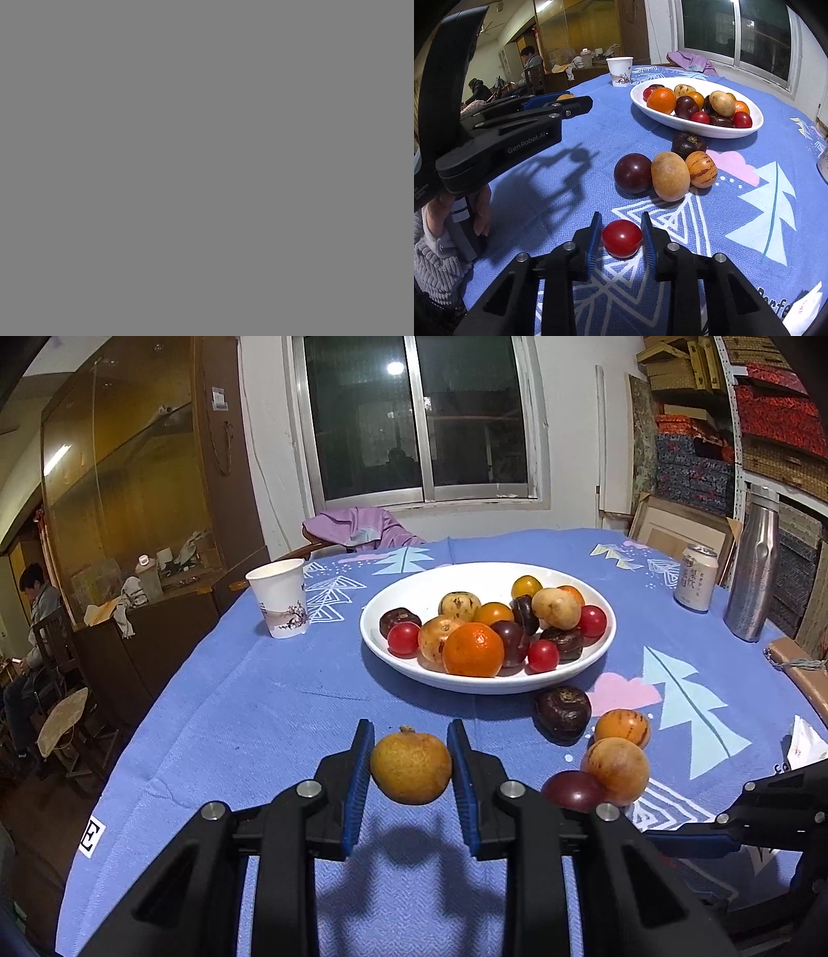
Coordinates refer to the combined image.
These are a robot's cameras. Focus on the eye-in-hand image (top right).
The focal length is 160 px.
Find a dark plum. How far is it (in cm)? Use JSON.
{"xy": [632, 173], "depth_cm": 13.7}
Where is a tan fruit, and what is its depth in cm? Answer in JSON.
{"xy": [670, 179], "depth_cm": 12.4}
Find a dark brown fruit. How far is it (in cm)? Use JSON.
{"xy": [689, 146], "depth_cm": 17.2}
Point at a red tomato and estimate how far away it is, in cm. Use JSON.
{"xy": [621, 238], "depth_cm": 10.6}
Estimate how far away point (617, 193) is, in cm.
16.5
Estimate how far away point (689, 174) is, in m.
0.130
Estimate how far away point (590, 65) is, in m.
1.109
